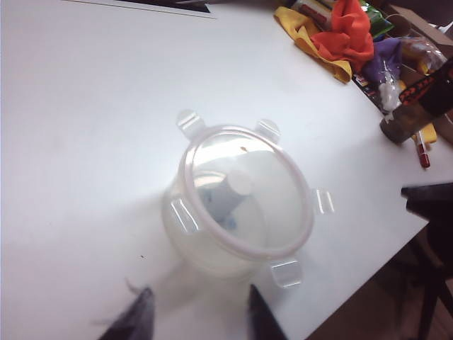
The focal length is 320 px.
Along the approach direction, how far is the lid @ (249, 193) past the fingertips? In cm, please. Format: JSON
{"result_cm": 22.6}
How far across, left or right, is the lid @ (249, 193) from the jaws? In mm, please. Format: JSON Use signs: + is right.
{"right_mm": 25}
